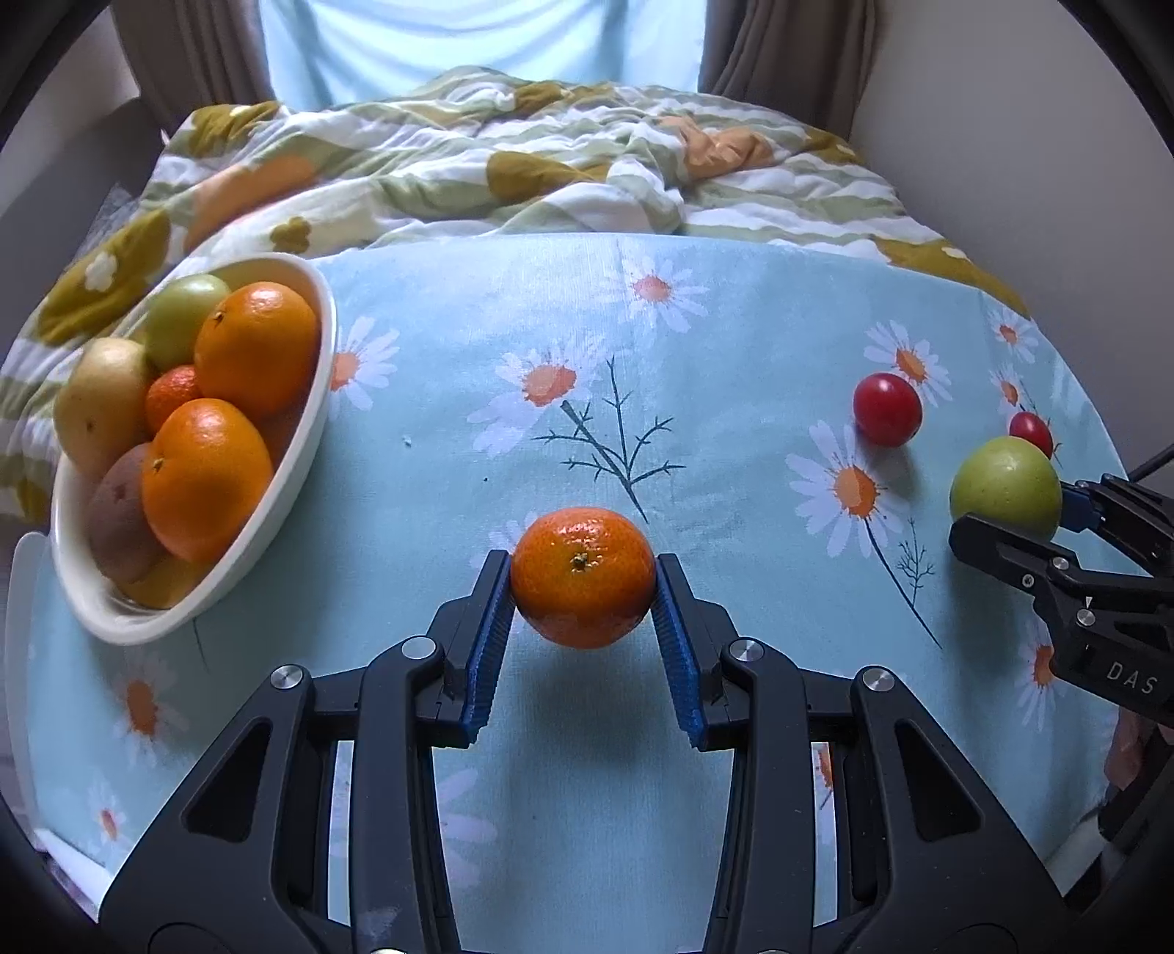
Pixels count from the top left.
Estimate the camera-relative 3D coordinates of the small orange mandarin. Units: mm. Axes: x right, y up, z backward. (0, -31, -97)
